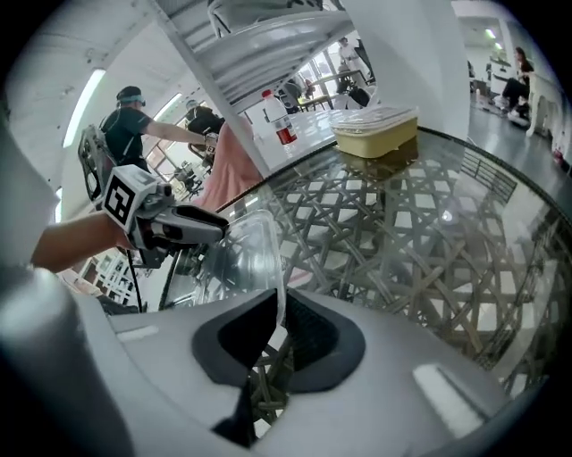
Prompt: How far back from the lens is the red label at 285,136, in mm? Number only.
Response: 442

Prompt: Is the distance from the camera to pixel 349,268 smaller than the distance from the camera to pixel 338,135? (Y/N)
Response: Y

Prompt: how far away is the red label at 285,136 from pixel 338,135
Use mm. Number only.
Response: 292

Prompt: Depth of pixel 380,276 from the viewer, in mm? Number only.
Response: 106

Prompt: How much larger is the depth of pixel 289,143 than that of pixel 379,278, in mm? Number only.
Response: 356

